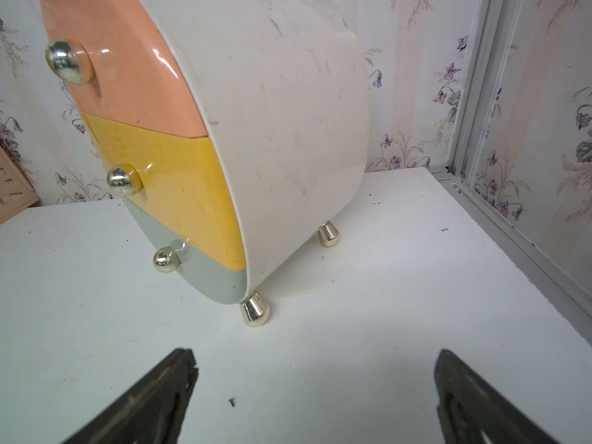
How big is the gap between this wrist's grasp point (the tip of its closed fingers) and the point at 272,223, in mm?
86

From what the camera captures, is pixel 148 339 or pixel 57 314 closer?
pixel 148 339

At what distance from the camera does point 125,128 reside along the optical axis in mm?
168

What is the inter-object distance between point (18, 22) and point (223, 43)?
524 millimetres

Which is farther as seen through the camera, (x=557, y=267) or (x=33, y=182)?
(x=33, y=182)

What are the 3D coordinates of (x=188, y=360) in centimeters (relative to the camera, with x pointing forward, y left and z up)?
(9.5, 4.0, -4.8)

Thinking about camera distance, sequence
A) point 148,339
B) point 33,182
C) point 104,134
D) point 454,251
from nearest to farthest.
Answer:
point 104,134, point 148,339, point 454,251, point 33,182

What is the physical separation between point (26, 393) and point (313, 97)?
0.322m

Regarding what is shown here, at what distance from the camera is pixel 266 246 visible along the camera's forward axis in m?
0.167

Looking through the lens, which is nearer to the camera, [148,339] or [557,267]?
[148,339]

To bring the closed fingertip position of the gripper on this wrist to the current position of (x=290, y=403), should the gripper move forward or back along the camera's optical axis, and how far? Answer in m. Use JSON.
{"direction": "forward", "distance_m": 0.089}

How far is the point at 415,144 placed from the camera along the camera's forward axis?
0.473m

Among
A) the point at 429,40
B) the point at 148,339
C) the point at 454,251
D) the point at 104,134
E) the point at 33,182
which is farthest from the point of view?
the point at 33,182

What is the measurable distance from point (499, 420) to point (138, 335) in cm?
28.3

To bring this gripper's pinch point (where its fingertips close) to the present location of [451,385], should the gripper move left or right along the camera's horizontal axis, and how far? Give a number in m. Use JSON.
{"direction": "right", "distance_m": 0.047}

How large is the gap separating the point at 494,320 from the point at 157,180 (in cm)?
28.9

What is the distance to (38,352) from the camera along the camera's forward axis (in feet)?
0.821

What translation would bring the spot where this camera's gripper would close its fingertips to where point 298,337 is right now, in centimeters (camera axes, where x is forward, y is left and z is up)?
(12.7, 0.2, -4.6)

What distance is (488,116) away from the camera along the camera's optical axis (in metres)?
0.403

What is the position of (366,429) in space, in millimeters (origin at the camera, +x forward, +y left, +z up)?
(165, -48, -130)

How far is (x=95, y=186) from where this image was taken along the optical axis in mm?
533

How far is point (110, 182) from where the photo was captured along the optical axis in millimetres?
191

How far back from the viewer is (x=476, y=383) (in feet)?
0.237

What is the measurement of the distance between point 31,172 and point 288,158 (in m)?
0.642

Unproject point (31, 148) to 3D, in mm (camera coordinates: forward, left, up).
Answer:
(501, 508, 131)

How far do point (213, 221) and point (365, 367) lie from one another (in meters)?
0.157

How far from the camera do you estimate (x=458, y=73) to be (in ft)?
1.357
